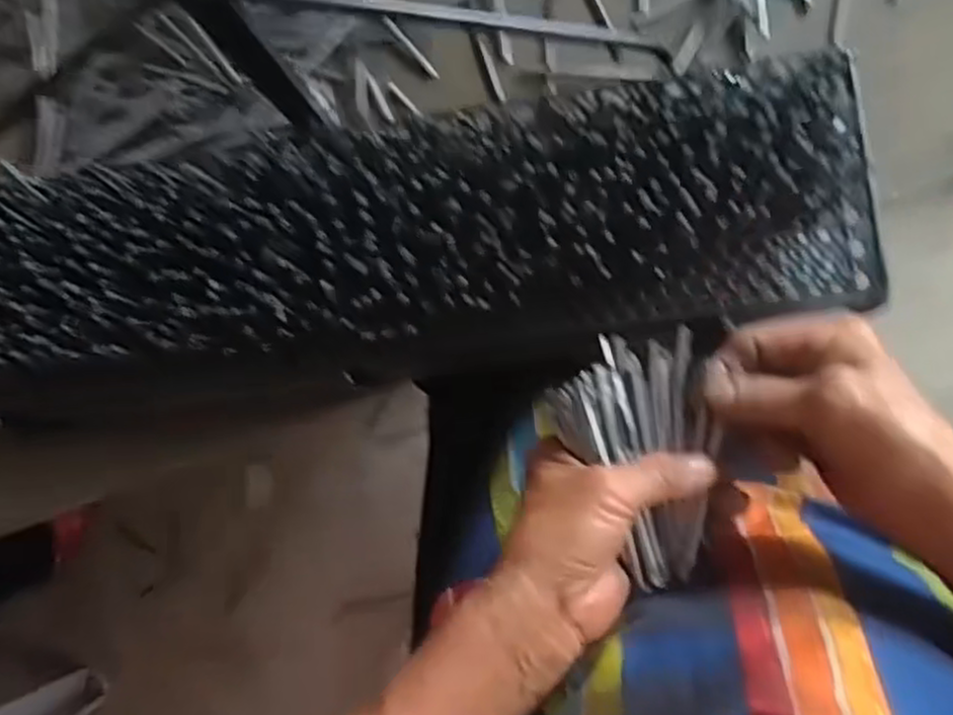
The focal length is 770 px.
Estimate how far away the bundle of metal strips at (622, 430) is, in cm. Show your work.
Opposite edges: (646, 337), (644, 593)
Actual size ≈ 12.3 cm
Size in the image = √((646 - 644)² + (593 - 337)²) = 256 px
Distance = focal length · actual size / size in the image = 770 · 12.3 / 256 = 37.0 cm
